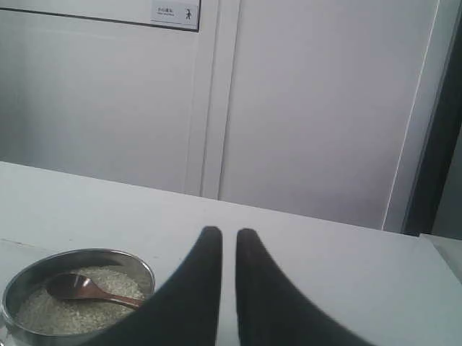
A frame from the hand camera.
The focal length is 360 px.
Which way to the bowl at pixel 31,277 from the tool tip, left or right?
My answer: left.

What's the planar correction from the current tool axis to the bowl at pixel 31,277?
Move the gripper 8.1in left and 7.0in down.

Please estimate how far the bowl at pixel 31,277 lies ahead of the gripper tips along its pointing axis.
8.3in forward.

